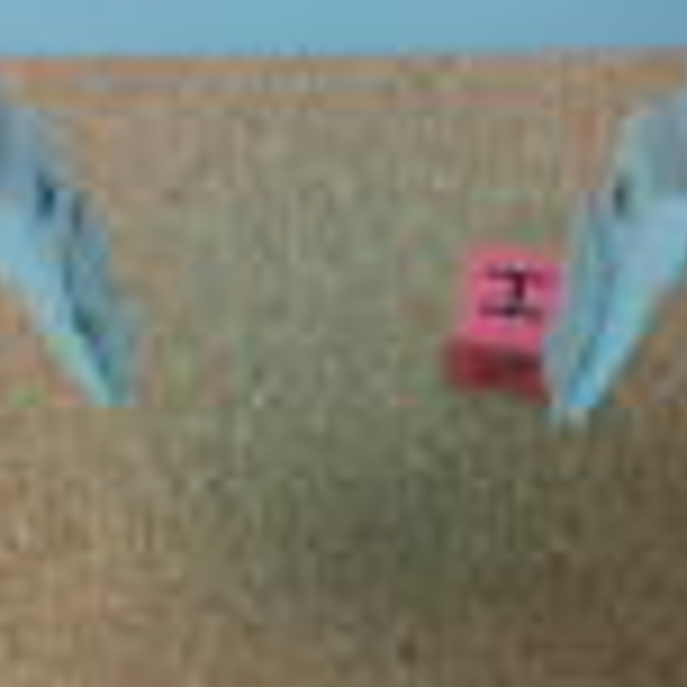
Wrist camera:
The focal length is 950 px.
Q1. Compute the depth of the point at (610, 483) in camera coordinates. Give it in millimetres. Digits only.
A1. 297

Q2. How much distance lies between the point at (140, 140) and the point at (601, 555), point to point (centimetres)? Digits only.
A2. 22.2

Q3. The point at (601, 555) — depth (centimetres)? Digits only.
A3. 28.6

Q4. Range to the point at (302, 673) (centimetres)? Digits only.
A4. 27.4

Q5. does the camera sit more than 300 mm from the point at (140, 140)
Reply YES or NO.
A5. YES.

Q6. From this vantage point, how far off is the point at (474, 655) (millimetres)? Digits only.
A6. 275

